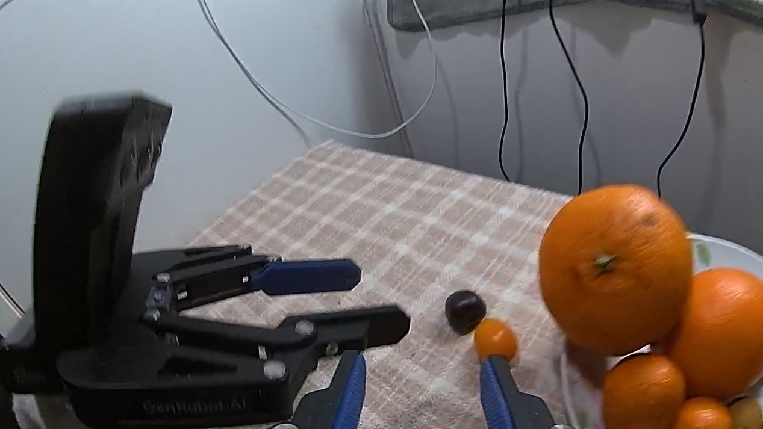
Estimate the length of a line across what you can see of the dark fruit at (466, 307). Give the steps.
Physical size ≈ 2.4 cm
Edge pixels: (450, 324), (478, 296)
Apparent size = √((478 - 450)² + (324 - 296)²) = 40 px
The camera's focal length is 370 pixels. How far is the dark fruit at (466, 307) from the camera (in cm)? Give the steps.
Distance = focal length · physical size / apparent size = 370 · 2.4 / 40 = 22.2 cm
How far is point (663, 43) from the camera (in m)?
0.272
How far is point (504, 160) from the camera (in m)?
0.533
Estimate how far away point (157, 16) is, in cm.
25.4
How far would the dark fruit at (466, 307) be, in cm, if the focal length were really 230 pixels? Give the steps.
Distance = focal length · physical size / apparent size = 230 · 2.4 / 40 = 13.8 cm
